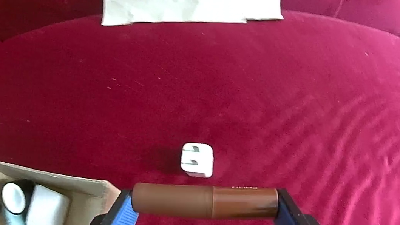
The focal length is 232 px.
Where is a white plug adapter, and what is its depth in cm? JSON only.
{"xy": [196, 160], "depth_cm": 21.5}
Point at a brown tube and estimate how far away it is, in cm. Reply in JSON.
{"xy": [206, 202], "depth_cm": 10.2}
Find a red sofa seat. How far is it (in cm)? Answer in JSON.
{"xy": [285, 103], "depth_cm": 26.8}
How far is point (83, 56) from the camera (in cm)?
31.5
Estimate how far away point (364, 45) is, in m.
0.318
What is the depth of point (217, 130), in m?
0.257
